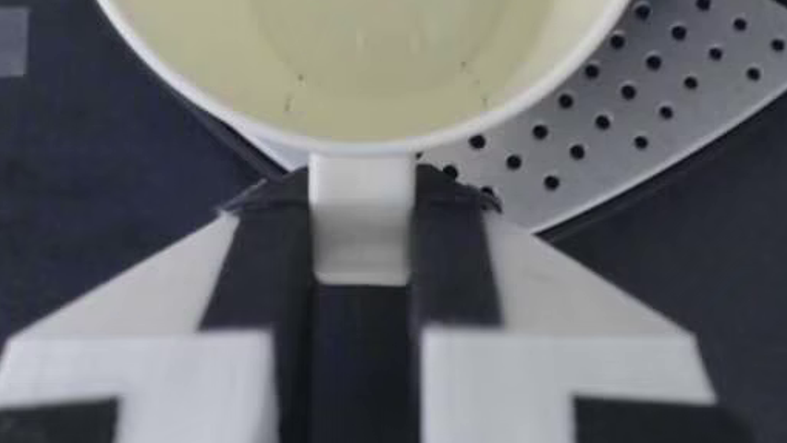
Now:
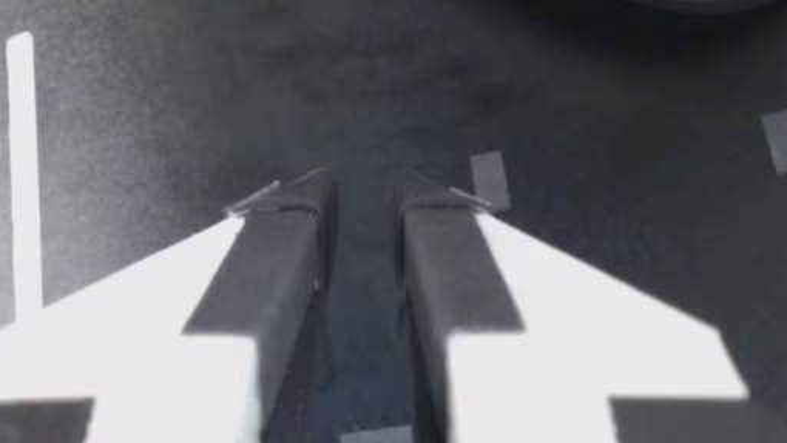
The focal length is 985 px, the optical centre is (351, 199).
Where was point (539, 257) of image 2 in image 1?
on the gripper
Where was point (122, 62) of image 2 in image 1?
out of view
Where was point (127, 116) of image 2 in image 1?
out of view
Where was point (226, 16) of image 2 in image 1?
out of view
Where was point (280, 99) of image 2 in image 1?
out of view
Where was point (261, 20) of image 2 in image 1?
out of view
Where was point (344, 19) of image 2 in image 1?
[10, 140]
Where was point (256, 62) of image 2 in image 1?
out of view
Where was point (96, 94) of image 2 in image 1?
out of view
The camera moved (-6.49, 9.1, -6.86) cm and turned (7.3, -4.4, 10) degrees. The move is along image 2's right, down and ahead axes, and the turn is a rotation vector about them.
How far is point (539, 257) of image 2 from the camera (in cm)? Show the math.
Match in image 1: it moves with the camera, so can't triangulate
Depth by eye ≈ 8.7 cm
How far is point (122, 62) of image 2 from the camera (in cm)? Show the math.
Match in image 1: out of view, so can't triangulate
Depth by eye ≈ 33.6 cm
